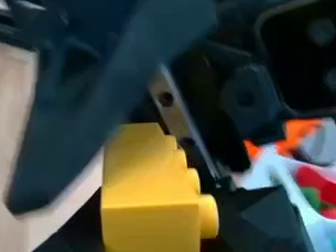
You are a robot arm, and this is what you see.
Operator: Find the depth of the surface at x=197, y=104.
Robot: ~14.1 cm
Operator: Find the depth of the surface at x=328, y=13.
Robot: ~12.8 cm
Operator: Find the depth of the studs located at x=206, y=213.
Robot: ~7.8 cm
